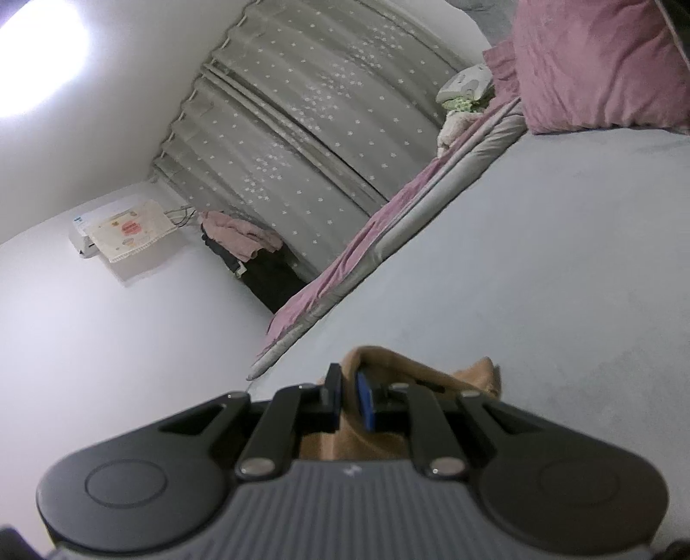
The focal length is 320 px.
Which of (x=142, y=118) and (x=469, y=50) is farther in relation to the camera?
(x=142, y=118)

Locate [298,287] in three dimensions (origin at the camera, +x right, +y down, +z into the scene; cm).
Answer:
(-46.2, -8.3, 277.3)

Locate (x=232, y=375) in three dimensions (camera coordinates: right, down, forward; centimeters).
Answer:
(-88.4, 58.3, 221.9)

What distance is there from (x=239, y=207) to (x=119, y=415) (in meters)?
2.016

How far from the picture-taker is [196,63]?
2040mm

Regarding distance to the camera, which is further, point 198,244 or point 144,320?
point 198,244

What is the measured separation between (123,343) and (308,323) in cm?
147.0

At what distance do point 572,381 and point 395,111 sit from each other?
2327mm

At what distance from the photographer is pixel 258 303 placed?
2830 millimetres

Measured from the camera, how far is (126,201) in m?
2.422

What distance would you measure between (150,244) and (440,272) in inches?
98.56

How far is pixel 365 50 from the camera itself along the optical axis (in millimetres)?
1882

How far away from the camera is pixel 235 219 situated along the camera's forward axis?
105.78 inches

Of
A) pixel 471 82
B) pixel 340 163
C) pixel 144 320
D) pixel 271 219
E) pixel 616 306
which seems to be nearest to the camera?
pixel 616 306

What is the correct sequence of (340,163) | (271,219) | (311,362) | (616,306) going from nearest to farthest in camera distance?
1. (616,306)
2. (311,362)
3. (340,163)
4. (271,219)

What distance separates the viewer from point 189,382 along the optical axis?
1.961 metres

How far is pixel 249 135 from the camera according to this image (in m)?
2.350

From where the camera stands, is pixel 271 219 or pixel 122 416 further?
pixel 271 219

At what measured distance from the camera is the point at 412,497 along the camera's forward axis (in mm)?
48

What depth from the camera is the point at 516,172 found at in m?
0.629

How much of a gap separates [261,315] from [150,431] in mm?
2800

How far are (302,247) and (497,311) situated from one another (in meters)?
2.422

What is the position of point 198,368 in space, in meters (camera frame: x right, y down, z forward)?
(-1.094, 0.511, 2.068)
